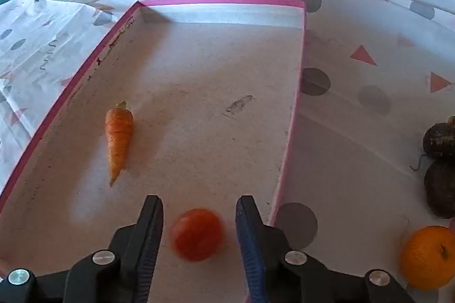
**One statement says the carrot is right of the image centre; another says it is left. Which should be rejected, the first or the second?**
the first

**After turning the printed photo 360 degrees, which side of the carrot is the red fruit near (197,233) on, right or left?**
right

